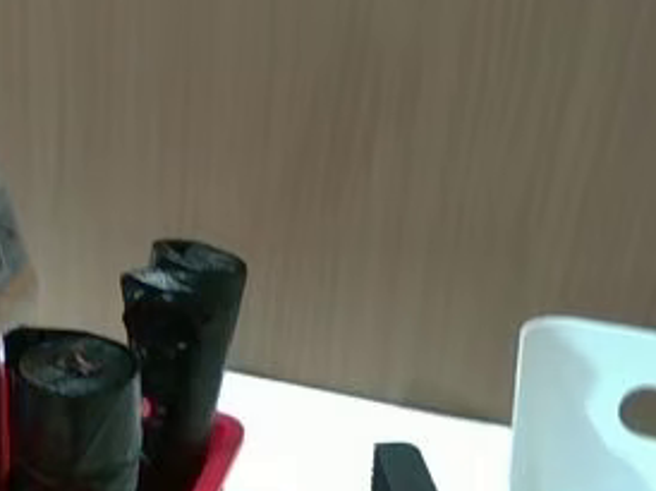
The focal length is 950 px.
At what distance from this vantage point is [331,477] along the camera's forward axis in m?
0.567

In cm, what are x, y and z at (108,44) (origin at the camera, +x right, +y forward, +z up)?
(-14.1, 59.2, 13.0)

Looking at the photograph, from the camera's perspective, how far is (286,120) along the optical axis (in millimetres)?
592

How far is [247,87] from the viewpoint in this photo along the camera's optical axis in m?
0.588

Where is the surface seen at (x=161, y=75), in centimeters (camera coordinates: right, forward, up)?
(-10.7, 59.4, 10.9)

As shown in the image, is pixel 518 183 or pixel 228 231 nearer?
pixel 518 183

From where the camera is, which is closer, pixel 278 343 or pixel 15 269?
pixel 15 269

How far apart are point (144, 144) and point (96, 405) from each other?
1.058ft

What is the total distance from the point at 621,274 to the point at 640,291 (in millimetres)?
15

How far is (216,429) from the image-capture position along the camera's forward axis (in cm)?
47.1

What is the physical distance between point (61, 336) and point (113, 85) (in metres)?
0.293

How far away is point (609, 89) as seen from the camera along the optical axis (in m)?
0.556

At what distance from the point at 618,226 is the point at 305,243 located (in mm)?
185

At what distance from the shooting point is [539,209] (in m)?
0.587

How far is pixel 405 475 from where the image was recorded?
6.17 inches

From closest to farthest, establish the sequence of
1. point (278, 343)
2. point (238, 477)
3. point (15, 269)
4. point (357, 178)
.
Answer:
point (15, 269)
point (238, 477)
point (357, 178)
point (278, 343)

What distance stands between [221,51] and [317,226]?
12.7 cm

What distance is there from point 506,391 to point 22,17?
0.397 meters

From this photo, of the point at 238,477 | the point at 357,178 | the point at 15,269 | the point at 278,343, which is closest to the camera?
the point at 15,269

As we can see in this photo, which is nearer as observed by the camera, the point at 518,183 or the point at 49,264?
the point at 518,183

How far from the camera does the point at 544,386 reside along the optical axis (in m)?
0.532

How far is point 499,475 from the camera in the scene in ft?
1.944

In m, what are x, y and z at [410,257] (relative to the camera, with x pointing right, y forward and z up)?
(0.050, 0.612, -0.007)
